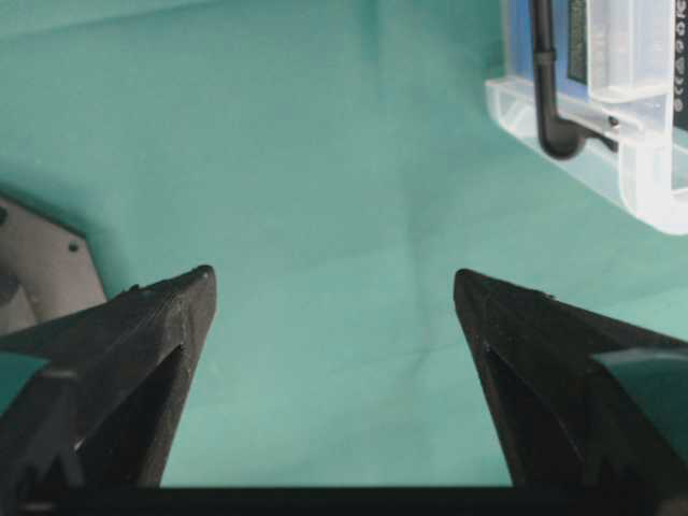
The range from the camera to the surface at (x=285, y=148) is 402 mm.
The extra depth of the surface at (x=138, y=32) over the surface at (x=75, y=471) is 268 mm.
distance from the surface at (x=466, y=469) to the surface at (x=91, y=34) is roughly 400 mm
